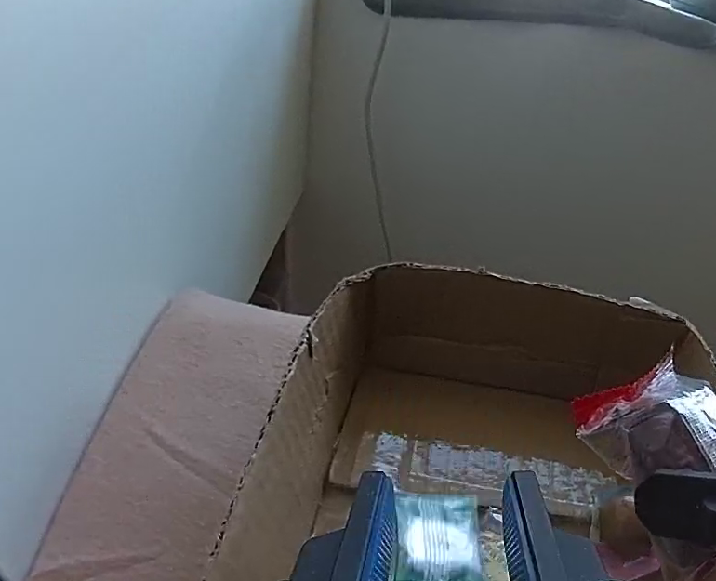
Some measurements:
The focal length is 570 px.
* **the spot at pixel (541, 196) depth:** 0.690m
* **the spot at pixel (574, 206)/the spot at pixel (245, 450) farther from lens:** the spot at pixel (574, 206)
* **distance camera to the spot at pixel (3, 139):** 0.169m
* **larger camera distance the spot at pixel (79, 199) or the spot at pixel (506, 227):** the spot at pixel (506, 227)
